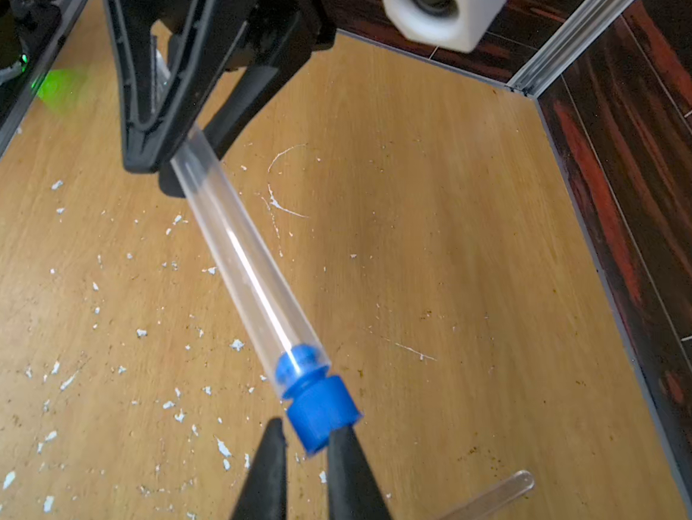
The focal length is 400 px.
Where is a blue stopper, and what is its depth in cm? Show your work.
Position in the image: (323, 409)
Edge pixels: (294, 427), (351, 395)
Size in the image = √((351 - 294)² + (427 - 395)²) = 65 px
True size ≈ 1.6 cm
Depth = focal length · true size / size in the image = 400 · 1.6 / 65 = 9.8 cm
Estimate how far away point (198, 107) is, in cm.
13.9
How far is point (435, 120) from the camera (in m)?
0.607
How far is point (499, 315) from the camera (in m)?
0.453
